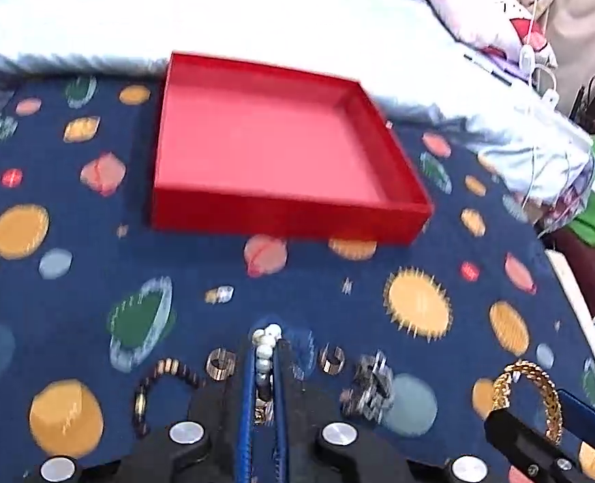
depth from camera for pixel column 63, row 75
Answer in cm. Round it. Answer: 43 cm.
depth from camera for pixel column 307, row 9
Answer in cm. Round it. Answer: 72 cm.
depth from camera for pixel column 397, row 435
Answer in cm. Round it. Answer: 27 cm.
